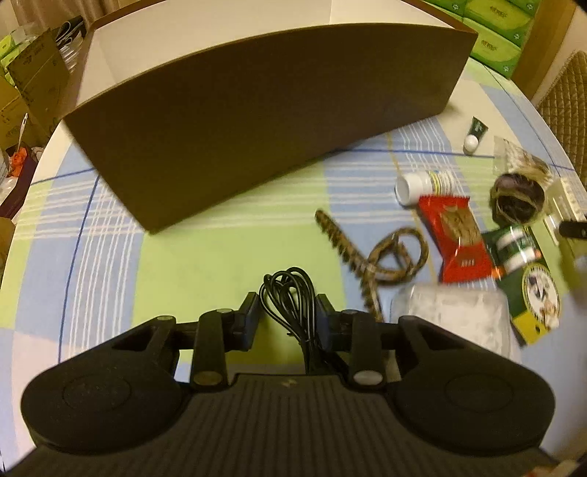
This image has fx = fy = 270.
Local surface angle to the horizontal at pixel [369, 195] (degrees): 0
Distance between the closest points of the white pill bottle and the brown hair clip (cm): 3.2
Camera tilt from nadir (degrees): 26
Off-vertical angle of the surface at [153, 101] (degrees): 0
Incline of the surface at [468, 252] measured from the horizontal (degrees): 34
